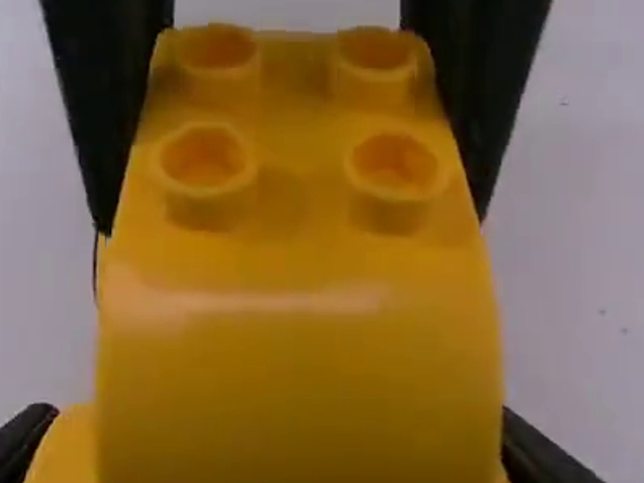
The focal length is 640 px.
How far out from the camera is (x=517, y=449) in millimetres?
79

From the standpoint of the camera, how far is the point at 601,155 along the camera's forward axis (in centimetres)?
15.7

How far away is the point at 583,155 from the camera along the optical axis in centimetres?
15.6

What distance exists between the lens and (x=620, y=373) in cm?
12.2

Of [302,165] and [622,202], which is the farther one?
[622,202]

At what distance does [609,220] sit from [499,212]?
0.95 inches

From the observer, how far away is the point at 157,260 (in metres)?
0.057

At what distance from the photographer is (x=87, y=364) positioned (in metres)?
0.112

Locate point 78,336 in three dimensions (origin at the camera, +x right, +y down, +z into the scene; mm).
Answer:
(-45, 18, 115)

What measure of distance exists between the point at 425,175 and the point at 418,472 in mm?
27

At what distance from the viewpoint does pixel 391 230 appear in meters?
0.061

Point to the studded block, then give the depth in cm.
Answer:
(292,375), 5.5 cm

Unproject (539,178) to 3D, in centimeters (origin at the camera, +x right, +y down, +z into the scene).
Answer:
(5.0, -1.5, 15.0)

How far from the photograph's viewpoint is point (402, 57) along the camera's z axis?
2.86 inches

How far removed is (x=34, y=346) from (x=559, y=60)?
0.499 feet

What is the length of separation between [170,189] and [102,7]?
0.019 metres

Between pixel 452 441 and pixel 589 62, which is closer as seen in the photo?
pixel 452 441

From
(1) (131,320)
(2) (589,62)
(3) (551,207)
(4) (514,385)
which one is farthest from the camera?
(2) (589,62)
